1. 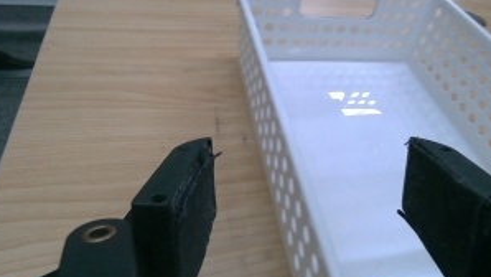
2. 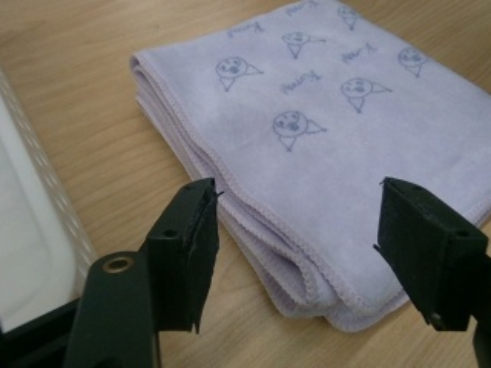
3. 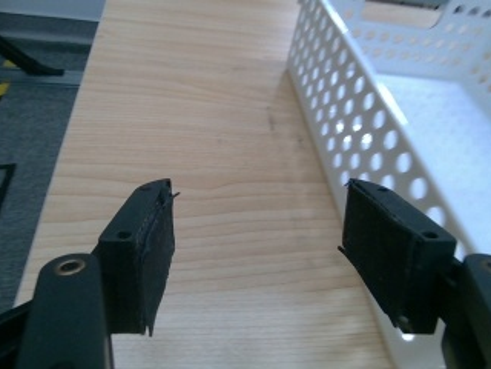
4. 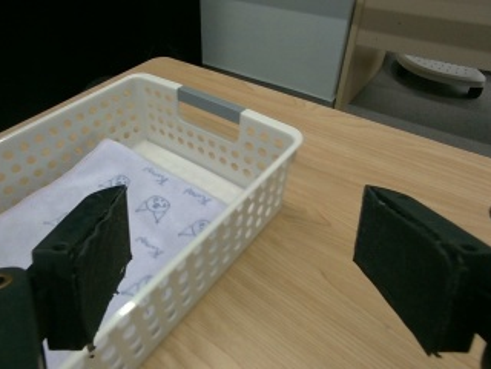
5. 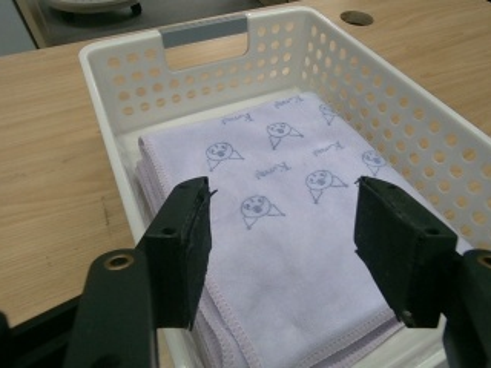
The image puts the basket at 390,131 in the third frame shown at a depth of 16.4 centimeters.
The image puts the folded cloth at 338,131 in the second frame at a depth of 18.4 centimeters.
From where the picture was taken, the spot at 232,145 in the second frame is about 17.7 centimeters away.
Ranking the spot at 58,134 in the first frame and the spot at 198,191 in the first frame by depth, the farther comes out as the spot at 58,134 in the first frame.
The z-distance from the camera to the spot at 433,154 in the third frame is 28.2 centimeters.
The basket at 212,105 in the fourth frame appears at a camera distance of 31.2 centimeters.
